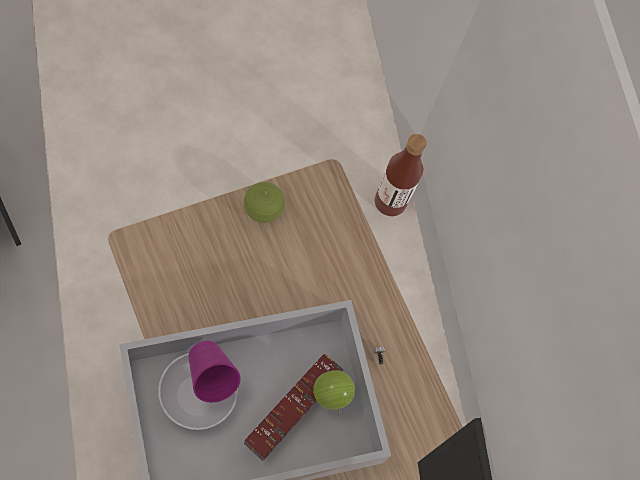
the spot at pixel (266, 394) to the cup located at (215, 377) straight line - 0.10 m
the bottle located at (401, 177) to the spot at pixel (556, 90) straight line - 0.45 m
the spot at pixel (254, 443) to the box located at (288, 410) straight line - 0.08 m
the spot at pixel (313, 395) to the spot at pixel (175, 222) straight line - 0.39 m
the spot at pixel (261, 334) to the spot at pixel (171, 396) straight line - 0.18 m
